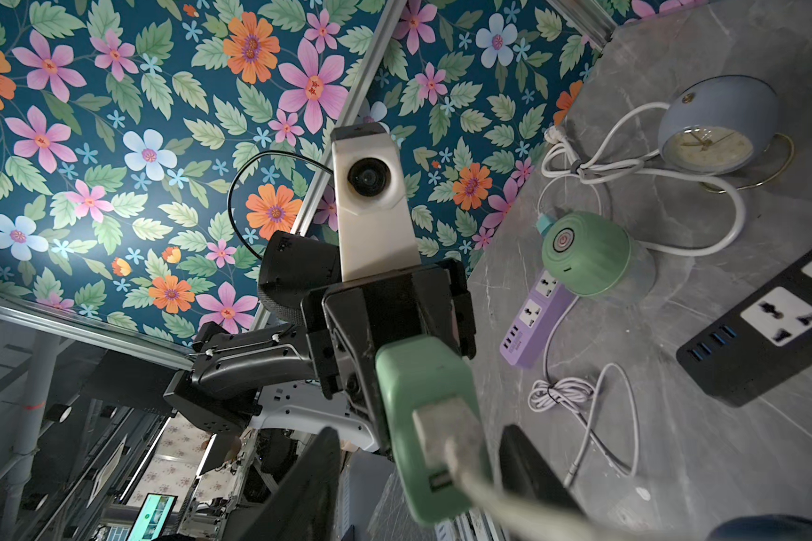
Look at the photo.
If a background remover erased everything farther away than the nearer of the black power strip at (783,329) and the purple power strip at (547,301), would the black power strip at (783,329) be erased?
No
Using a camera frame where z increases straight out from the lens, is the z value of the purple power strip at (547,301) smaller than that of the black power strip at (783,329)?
No
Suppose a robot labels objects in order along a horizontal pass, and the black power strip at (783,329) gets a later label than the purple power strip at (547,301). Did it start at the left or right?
Left
